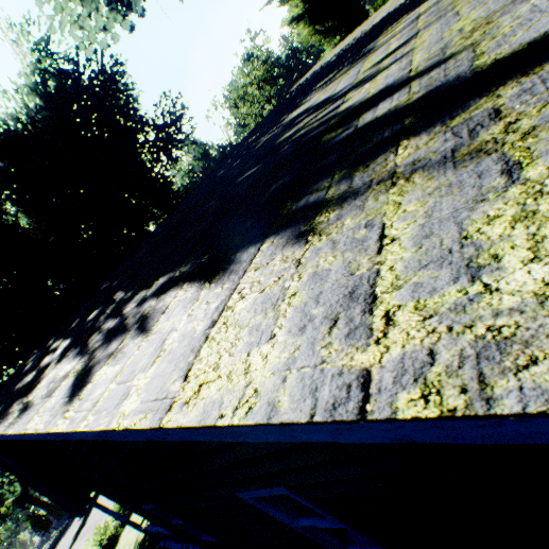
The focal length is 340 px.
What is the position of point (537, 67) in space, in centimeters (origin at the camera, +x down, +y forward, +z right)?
(-72, 128, 92)

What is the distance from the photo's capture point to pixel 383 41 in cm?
522

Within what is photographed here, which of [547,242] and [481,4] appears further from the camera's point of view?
[481,4]

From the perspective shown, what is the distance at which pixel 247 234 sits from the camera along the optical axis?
7.02 ft

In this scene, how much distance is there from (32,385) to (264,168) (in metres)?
3.21

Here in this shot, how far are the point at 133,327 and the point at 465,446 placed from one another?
2.04 metres

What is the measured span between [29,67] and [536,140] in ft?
81.3

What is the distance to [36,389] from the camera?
287 centimetres

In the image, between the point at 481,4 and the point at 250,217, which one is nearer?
the point at 250,217

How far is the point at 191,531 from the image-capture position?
7.31 m

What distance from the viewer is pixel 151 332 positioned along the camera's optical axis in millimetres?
1897

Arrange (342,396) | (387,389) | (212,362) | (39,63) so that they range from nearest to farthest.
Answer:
(387,389) → (342,396) → (212,362) → (39,63)

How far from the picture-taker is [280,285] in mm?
1283

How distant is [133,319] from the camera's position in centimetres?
245

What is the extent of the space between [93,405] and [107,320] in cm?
165

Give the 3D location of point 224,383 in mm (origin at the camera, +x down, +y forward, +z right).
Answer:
(336, 1015, -154)

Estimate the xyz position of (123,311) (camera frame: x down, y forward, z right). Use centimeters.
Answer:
(33, 290, -133)

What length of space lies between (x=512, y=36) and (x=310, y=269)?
154 cm

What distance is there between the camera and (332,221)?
142 cm

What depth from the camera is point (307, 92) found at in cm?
787

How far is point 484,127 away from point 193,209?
465 centimetres

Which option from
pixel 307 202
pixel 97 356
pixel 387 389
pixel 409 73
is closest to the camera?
pixel 387 389

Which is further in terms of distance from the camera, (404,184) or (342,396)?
(404,184)
